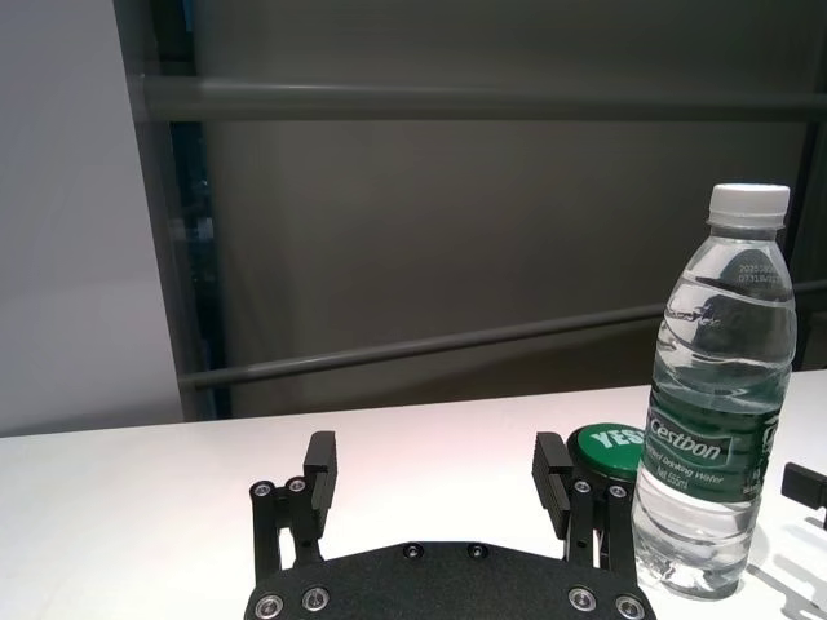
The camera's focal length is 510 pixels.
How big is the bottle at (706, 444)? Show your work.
Physical size ≈ 22.3 cm
Endpoints: (679, 591), (755, 184)
Size in the image = √((755 − 679)² + (591 − 184)²) = 414 px
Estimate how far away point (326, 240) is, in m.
0.79
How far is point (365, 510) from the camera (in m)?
0.37
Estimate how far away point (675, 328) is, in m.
0.27
